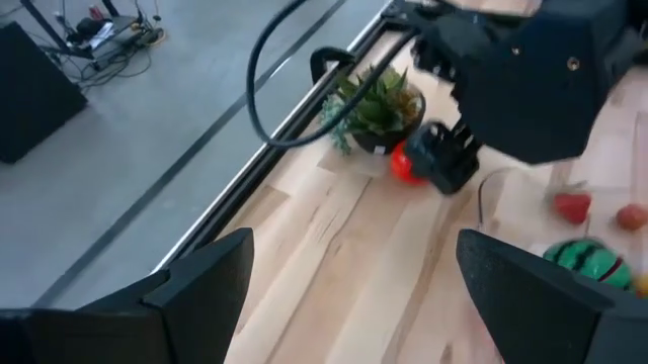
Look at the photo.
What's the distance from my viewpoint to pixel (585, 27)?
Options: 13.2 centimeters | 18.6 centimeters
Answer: 13.2 centimeters
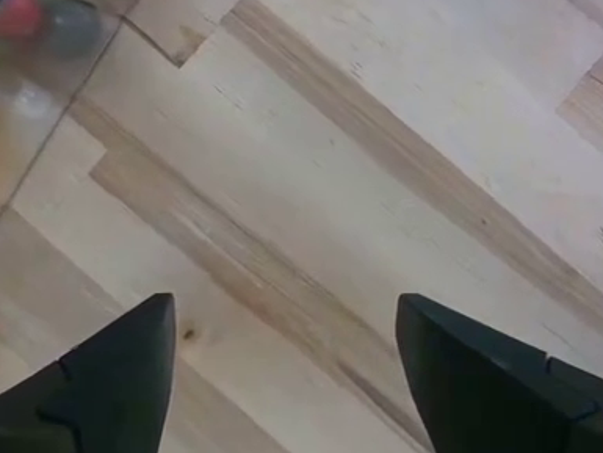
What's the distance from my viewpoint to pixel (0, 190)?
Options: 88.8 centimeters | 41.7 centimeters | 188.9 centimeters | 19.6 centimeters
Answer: 19.6 centimeters
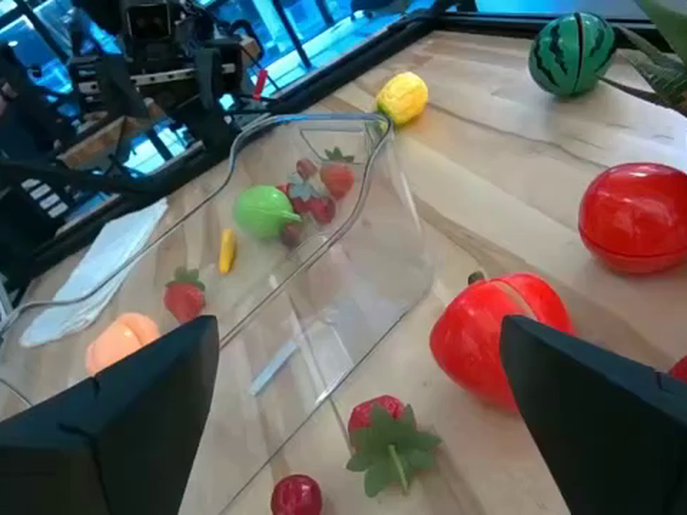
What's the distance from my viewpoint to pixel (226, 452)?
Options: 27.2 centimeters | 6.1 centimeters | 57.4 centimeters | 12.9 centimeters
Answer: 27.2 centimeters
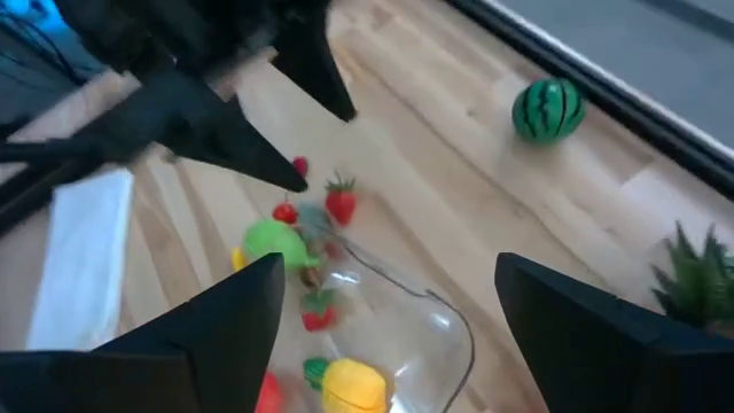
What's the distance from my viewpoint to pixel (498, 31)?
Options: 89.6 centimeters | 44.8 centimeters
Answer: 44.8 centimeters
